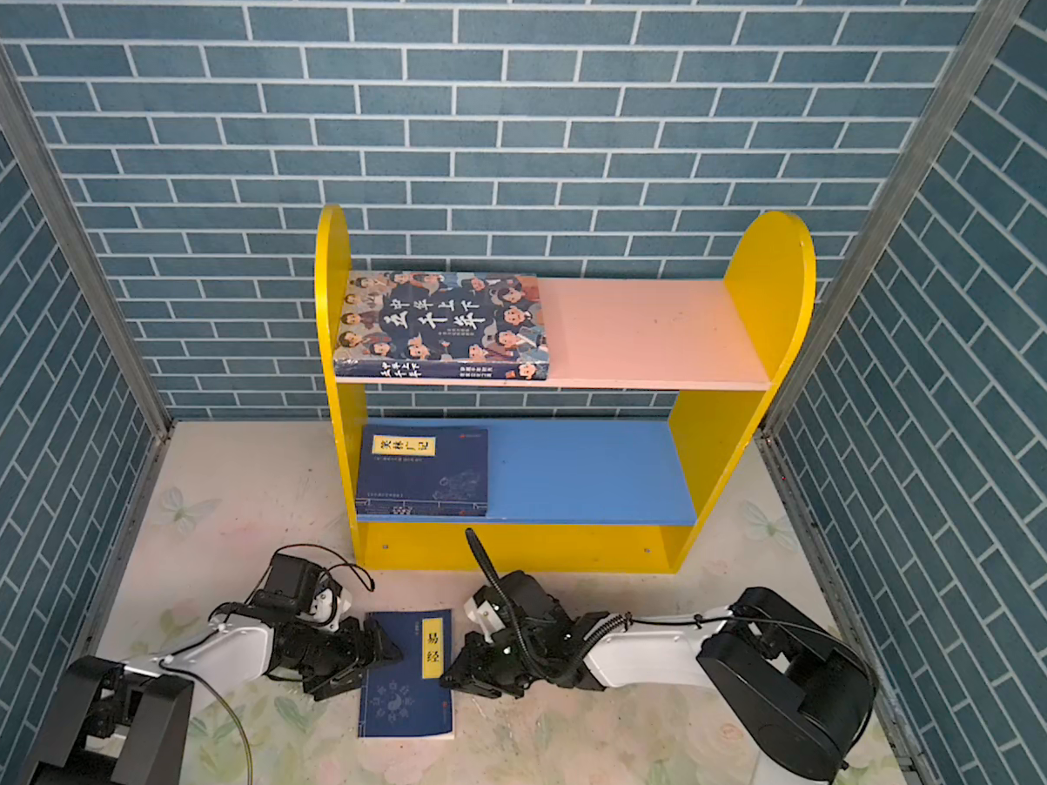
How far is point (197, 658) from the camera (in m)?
0.543
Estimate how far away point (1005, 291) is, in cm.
75.8
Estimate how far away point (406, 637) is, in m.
0.955
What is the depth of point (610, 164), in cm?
90.7
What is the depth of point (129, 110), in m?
0.859
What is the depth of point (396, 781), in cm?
82.5
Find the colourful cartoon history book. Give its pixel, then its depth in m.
(394, 325), 0.736 m
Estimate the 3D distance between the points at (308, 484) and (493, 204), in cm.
56.2
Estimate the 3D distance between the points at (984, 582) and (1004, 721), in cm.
16.2
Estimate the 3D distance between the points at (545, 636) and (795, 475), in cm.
75.5
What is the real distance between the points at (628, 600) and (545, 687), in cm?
20.8
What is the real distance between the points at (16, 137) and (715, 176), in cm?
96.4
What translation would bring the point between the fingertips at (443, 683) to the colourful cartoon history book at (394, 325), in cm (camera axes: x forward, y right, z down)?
-15.9, -5.6, -46.3
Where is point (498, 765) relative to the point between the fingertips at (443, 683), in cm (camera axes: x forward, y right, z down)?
-5.6, 7.2, 8.9
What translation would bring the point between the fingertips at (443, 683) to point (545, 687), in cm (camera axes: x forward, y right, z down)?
0.5, 14.3, 0.6
